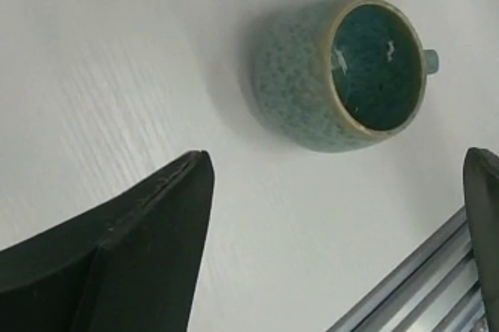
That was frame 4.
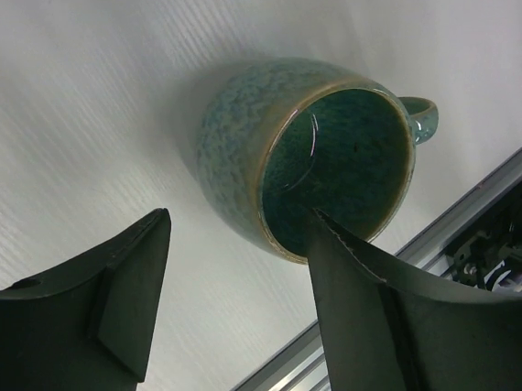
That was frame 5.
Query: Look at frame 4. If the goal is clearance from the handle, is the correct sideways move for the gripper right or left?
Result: left
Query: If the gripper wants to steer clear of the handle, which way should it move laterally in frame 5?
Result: left
